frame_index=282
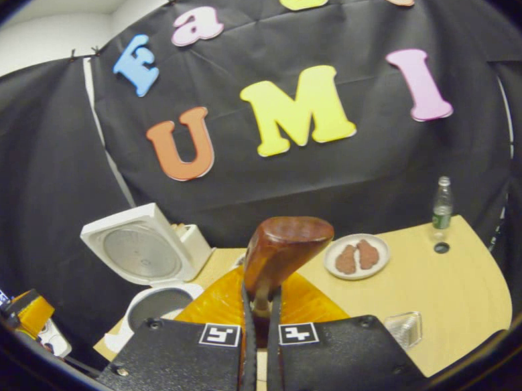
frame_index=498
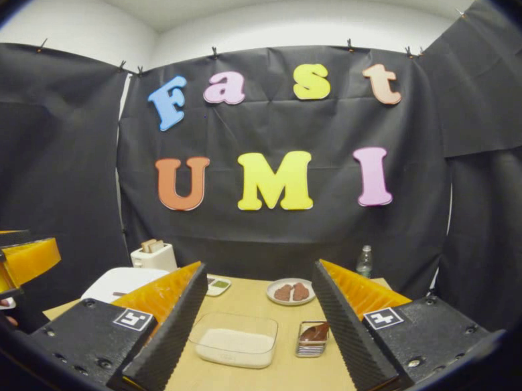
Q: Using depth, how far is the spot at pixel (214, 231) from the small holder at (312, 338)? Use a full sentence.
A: The vector from the spot at pixel (214, 231) to the small holder at (312, 338) has a length of 74.2 centimeters.
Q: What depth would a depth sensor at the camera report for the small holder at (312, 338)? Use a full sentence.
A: The distance from the camera to the small holder at (312, 338) comes out to 39.0 centimeters.
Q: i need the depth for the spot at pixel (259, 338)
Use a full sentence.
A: The image puts the spot at pixel (259, 338) at a depth of 48.3 centimeters.
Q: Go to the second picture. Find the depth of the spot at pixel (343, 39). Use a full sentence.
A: The spot at pixel (343, 39) appears at a camera distance of 97.8 centimeters.
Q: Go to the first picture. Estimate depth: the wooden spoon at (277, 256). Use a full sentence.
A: The distance from the camera to the wooden spoon at (277, 256) is 8.3 centimeters.
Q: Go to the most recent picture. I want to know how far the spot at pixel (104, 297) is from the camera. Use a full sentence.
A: Seen from the camera, the spot at pixel (104, 297) lies at a depth of 34.4 centimeters.
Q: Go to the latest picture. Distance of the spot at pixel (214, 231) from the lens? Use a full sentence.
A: The image puts the spot at pixel (214, 231) at a depth of 101.7 centimeters.
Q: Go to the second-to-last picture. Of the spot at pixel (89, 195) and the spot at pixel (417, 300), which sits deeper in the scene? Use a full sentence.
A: Out of the spot at pixel (89, 195) and the spot at pixel (417, 300), the one further from the camera is the spot at pixel (89, 195).
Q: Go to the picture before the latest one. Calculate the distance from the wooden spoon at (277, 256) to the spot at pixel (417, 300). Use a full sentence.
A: The spot at pixel (417, 300) lies at a distance from the wooden spoon at (277, 256) of about 51.1 centimeters.
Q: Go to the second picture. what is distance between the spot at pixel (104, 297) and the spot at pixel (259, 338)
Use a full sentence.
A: Between the spot at pixel (104, 297) and the spot at pixel (259, 338), the distance is 42.8 centimeters.
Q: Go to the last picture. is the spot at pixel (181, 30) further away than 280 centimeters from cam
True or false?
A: false
